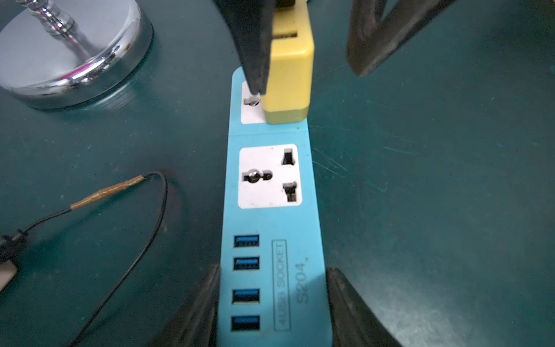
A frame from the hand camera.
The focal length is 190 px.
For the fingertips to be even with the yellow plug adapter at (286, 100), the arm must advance 37 millimetres.
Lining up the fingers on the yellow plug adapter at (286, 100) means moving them 5 millimetres to the right and 74 millimetres up.
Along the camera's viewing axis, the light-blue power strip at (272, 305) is 74 millimetres out.
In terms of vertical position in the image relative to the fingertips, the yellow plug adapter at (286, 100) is further up.
